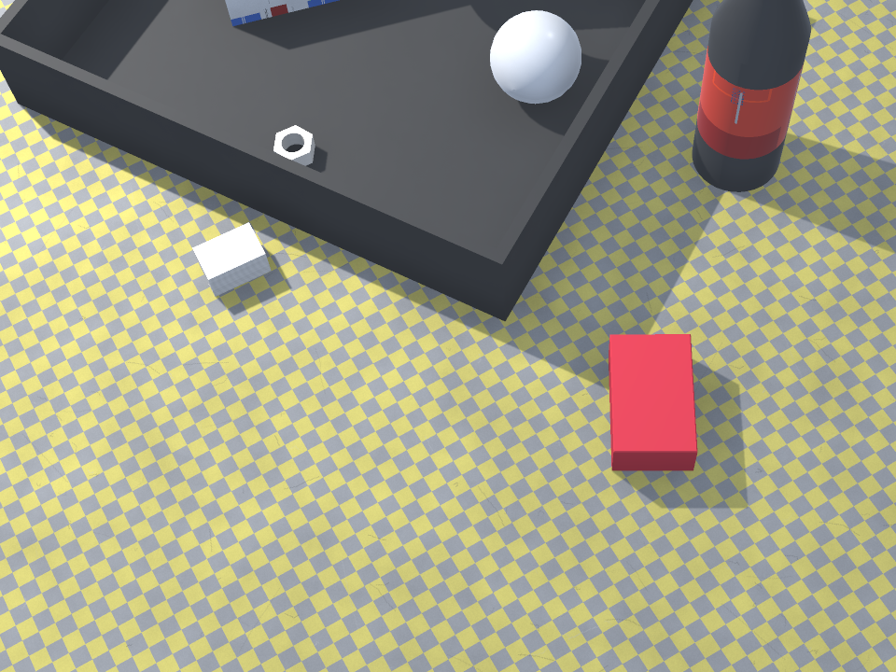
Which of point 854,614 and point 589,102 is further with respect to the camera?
point 589,102

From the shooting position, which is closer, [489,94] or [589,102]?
[589,102]

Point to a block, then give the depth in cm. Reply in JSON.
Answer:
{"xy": [651, 402], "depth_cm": 91.7}

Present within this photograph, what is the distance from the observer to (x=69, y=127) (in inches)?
42.44

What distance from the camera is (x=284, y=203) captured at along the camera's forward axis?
1.002 m

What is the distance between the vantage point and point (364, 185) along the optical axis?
1.036 m

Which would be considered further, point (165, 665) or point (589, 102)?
point (589, 102)

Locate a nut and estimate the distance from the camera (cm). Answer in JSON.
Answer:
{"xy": [295, 138], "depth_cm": 105.0}

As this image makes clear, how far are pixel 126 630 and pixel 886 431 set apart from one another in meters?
0.482

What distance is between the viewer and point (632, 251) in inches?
39.48

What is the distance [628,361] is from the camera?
3.055ft

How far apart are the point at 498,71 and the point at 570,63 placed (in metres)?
0.049

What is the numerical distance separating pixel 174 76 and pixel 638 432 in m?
0.440

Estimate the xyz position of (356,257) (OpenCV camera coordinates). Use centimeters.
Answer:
(-6.2, -5.3, 101.4)

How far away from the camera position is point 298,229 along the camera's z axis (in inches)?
40.42

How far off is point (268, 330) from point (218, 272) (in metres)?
0.051

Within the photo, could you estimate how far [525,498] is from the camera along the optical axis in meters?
0.926

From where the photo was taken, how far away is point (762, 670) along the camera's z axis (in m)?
0.869

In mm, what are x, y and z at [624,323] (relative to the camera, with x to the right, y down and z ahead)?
(116, -8, 978)
